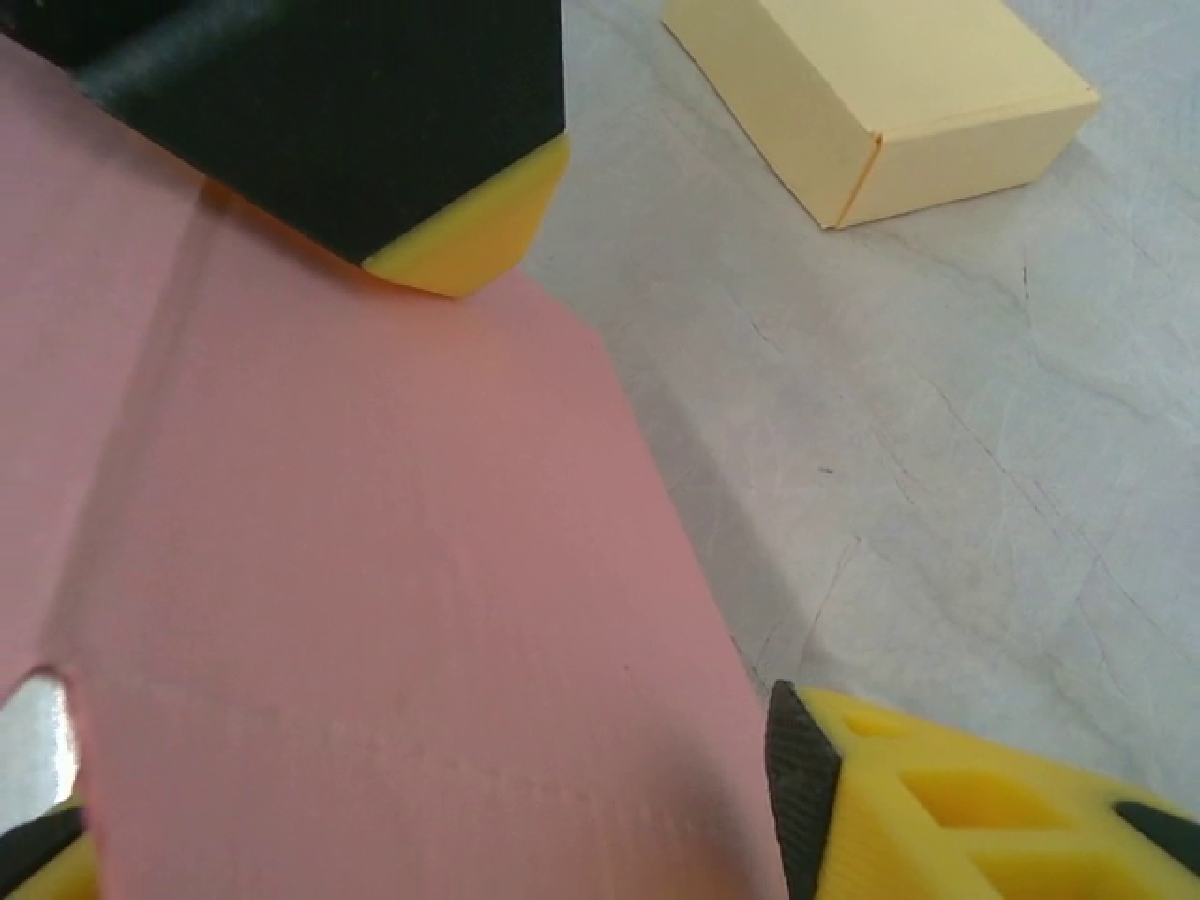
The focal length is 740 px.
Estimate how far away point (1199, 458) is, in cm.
24.9
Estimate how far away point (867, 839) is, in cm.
6.1
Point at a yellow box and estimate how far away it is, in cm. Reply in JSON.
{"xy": [882, 85], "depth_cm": 26.8}
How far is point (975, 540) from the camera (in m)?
0.227
